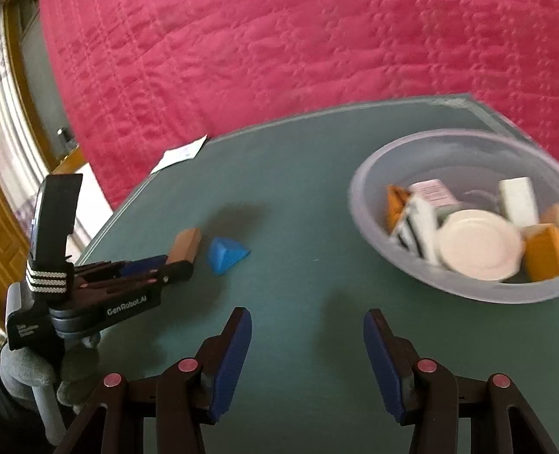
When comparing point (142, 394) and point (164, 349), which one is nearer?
point (142, 394)

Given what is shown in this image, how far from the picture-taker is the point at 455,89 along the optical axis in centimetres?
42.8

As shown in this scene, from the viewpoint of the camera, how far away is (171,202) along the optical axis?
0.417 meters

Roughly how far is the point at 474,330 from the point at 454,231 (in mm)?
68

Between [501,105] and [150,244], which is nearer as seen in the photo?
[150,244]

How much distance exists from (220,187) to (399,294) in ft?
0.988

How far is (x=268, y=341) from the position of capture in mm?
169

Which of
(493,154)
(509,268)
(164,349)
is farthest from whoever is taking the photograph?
(493,154)

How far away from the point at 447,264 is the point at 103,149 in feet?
3.264

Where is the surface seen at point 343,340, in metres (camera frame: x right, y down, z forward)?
(0.038, 0.070, 0.151)

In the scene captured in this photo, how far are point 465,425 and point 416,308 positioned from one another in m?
0.084

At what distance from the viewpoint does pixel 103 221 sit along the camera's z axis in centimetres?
153.7

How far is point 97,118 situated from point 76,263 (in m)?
0.562

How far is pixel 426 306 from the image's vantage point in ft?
0.483

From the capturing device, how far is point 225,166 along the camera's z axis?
0.451 meters

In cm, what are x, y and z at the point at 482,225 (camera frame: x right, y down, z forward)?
(14.1, -0.3, 14.8)

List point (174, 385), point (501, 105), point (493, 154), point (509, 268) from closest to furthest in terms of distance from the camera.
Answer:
point (174, 385)
point (509, 268)
point (493, 154)
point (501, 105)

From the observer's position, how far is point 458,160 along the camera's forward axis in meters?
0.237

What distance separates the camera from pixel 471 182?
8.46 inches

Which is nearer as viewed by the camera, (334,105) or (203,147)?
(334,105)

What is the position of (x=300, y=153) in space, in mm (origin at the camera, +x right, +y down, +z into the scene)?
(30, -110, 388)

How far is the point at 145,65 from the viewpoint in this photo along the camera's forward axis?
1.833ft

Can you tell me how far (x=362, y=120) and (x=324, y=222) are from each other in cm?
27.3
